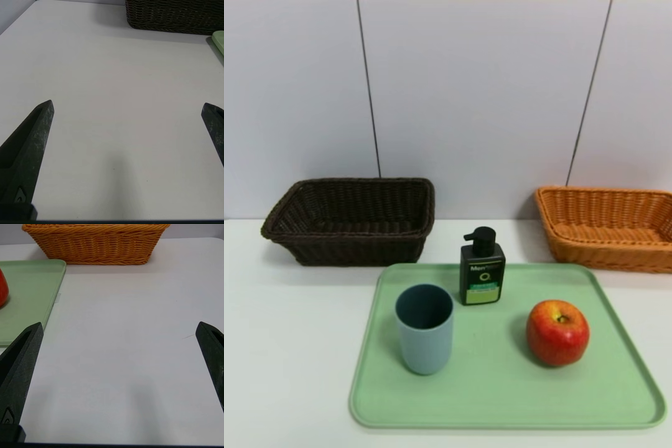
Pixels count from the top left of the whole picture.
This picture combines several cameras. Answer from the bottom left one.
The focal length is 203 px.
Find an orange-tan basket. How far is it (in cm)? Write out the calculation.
Position in the image: (95, 243)
Endpoints: (37, 244), (156, 244)
Apparent size = 156 − 37 = 119 px
Physical size ≈ 24.2 cm
Distance = focal length × physical size ÷ apparent size = 203 × 24.2 ÷ 119 = 41.3 cm
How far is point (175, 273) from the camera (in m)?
0.402
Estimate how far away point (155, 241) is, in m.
0.386
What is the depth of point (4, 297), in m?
0.325
